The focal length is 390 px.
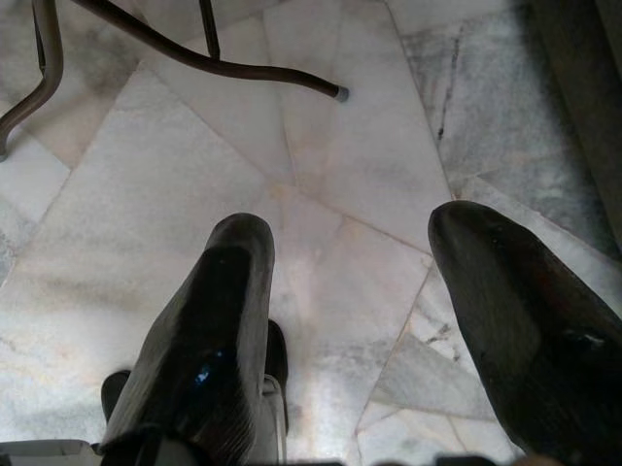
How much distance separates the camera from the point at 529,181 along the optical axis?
2.220 ft

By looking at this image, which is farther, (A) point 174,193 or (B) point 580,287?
(A) point 174,193

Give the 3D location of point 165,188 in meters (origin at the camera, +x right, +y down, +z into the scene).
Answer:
(-0.252, -0.069, 0.677)

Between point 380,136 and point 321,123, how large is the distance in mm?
106

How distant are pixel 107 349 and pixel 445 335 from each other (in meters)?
0.555

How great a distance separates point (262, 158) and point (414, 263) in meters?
0.313

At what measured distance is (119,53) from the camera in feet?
2.324

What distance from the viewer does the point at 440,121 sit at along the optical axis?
2.270ft

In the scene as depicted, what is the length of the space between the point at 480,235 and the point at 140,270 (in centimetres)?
66.8

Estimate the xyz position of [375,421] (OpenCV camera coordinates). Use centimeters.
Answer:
(10.2, 30.8, 62.4)

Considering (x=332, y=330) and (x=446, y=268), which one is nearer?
(x=446, y=268)

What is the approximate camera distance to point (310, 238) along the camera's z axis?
2.176 feet

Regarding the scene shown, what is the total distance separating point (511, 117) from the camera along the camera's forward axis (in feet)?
2.273

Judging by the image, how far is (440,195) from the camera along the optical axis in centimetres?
67.2

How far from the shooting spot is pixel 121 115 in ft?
2.280

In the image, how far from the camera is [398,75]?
2.310ft

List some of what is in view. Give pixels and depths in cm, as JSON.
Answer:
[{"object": "pale marble floor", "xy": [322, 166], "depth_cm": 67.9}, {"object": "dark table leg", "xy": [209, 63], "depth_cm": 56.9}]
